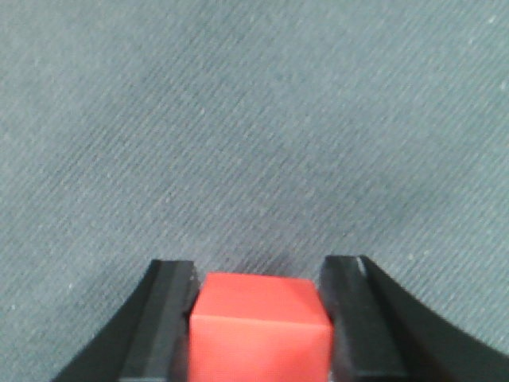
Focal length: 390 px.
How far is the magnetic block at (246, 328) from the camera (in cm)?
8.8
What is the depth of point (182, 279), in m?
0.097
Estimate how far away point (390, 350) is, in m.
0.074
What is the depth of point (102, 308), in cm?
13.8
